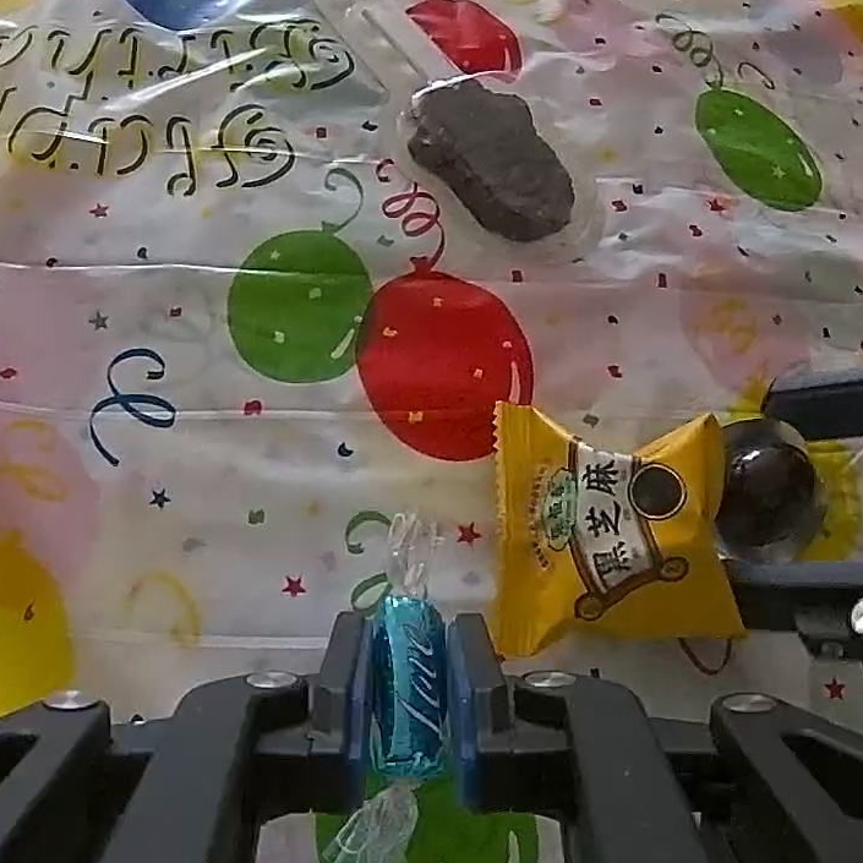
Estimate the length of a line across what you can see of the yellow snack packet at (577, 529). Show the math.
Physical size ≈ 4.3 cm
Endpoints: (500, 529), (713, 529)
Size in pixels = 713 − 500 = 213 px
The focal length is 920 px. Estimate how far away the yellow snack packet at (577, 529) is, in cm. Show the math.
Distance = focal length × physical size ÷ size in pixels = 920 × 4.3 ÷ 213 = 18.6 cm
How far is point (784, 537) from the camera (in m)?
0.204
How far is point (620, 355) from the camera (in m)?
0.228
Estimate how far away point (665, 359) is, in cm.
23.1
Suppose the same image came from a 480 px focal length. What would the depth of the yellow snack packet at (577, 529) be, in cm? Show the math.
Distance = focal length × physical size ÷ size in pixels = 480 × 4.3 ÷ 213 = 9.7 cm
